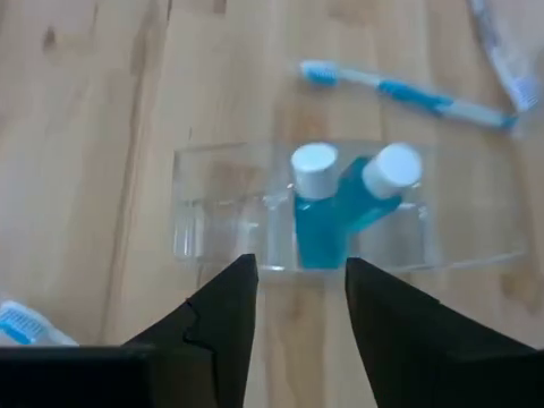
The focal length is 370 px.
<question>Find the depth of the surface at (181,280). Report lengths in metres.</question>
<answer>It's roughly 0.241 metres from the lens.</answer>
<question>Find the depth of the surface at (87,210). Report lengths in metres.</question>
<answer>It's roughly 0.244 metres from the lens.</answer>
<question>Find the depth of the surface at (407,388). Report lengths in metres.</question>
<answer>It's roughly 0.069 metres from the lens.</answer>
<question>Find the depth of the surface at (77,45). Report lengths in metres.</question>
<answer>It's roughly 0.275 metres from the lens.</answer>
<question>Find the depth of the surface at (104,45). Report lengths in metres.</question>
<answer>It's roughly 0.278 metres from the lens.</answer>
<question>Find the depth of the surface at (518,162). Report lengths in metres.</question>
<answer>It's roughly 0.304 metres from the lens.</answer>
